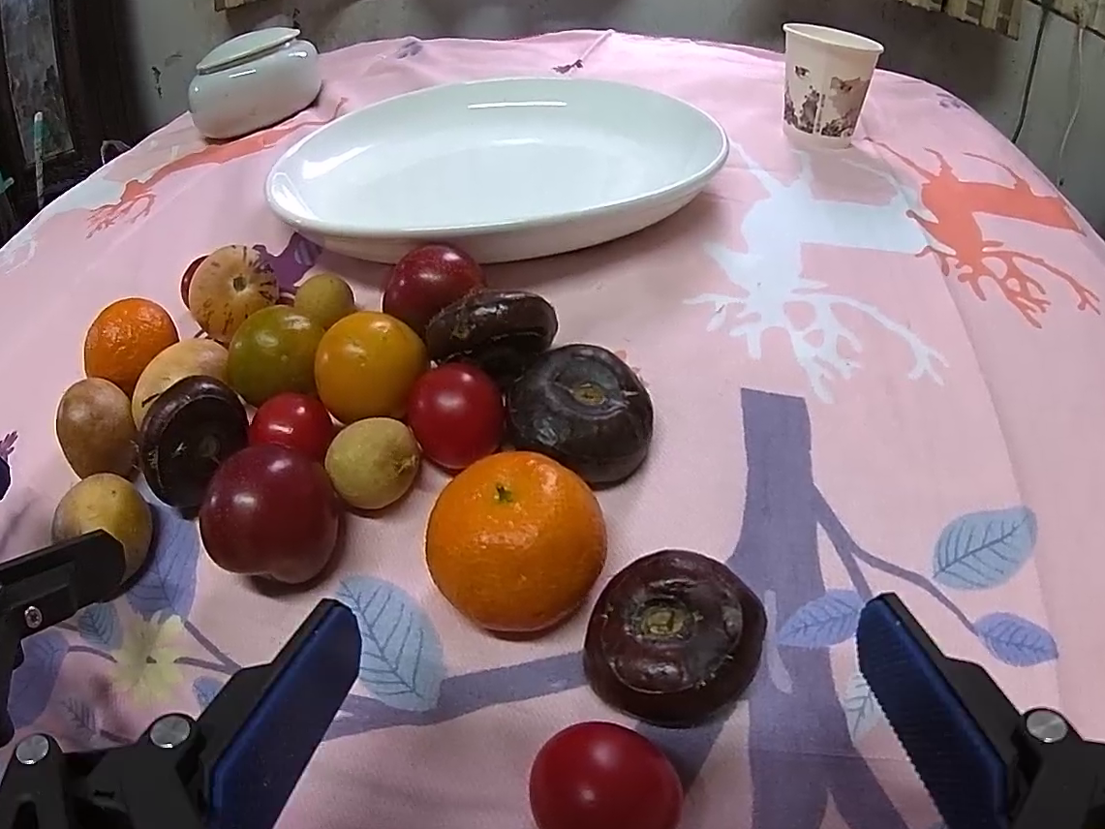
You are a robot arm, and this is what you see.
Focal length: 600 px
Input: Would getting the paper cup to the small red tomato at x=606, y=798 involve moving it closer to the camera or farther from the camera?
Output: closer
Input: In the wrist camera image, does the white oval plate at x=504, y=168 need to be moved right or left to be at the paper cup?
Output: right
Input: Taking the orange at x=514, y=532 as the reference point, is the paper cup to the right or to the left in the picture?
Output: right
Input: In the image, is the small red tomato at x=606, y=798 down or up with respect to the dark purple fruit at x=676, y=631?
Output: down
